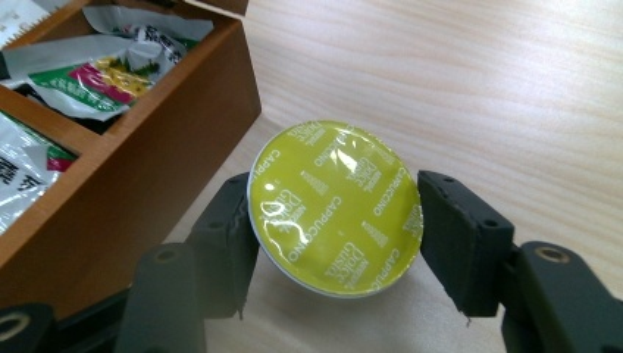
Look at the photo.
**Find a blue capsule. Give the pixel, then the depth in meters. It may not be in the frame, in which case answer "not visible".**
not visible

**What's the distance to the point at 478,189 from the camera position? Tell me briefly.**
Along the camera's viewing axis, the point at 478,189 is 0.138 m out.

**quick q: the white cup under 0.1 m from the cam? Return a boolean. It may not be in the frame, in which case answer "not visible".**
not visible

